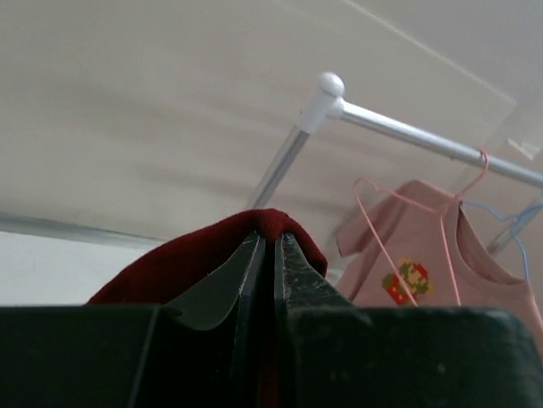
(1) How far off is pixel [428, 269] from whoever took this picture? In mm, please. Format: JSON
Solution: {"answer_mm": 749}
(2) How far off is pixel [236, 177] from whoever took this picture? In mm, please. Format: JSON
Solution: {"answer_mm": 774}
(3) How far off is pixel [521, 13] from whoever took this picture? In mm, please. Format: JSON
Solution: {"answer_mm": 671}
(4) How far off is pixel [130, 249] from whoever took this picture? In mm, please. Format: JSON
Solution: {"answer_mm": 765}
(5) How far off is pixel [186, 310] from whoever took this picture? In mm, please. Format: JSON
Solution: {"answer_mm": 76}
